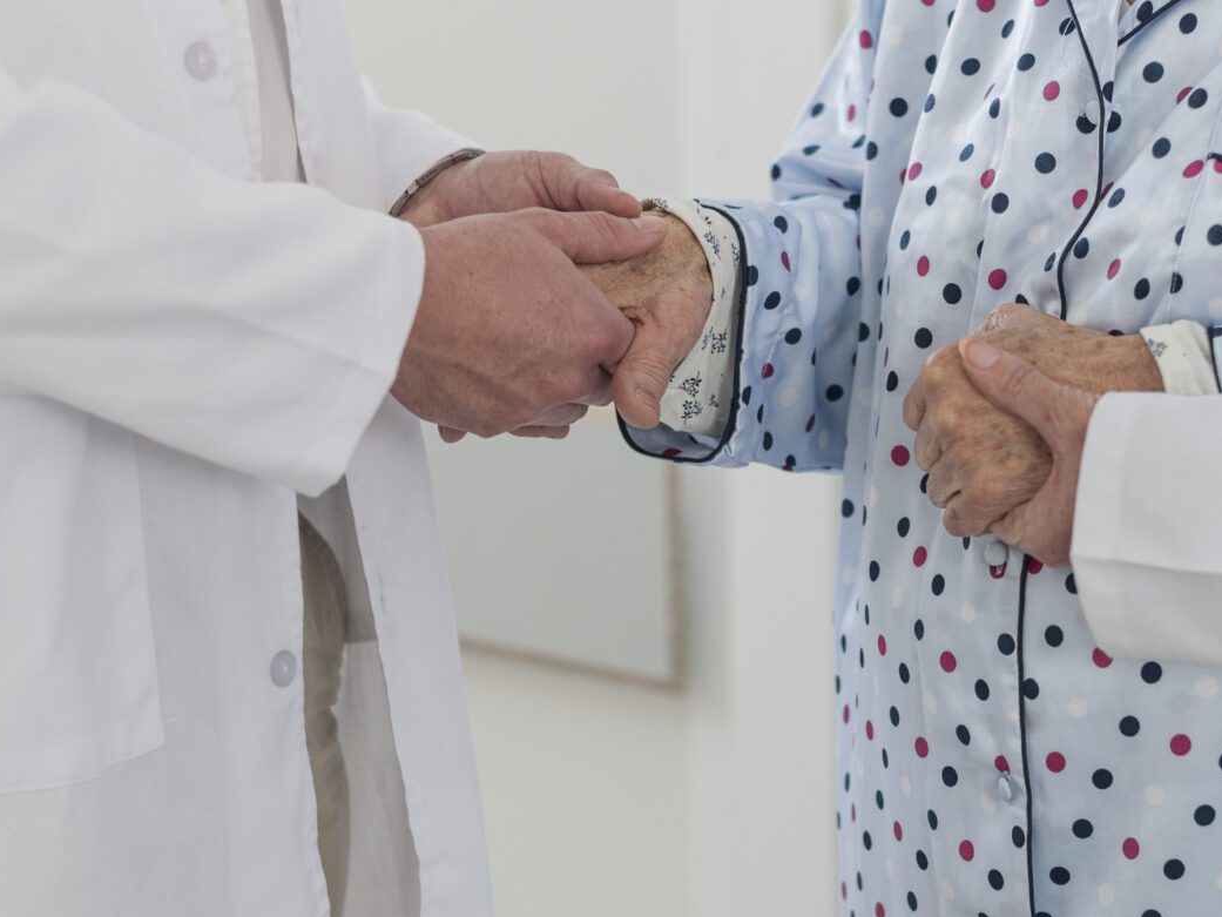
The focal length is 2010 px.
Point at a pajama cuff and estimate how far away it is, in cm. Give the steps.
Location: (714, 341)
Endpoints: (702, 436), (709, 210)
Size in the image = √((709 - 702)² + (436 - 210)²) = 226 px
Actual size ≈ 11.6 cm
Depth = focal length × actual size / size in the image = 2010 × 11.6 / 226 = 103.2 cm
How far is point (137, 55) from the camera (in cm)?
88.2
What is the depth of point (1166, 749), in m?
0.90
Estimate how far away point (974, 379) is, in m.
0.89
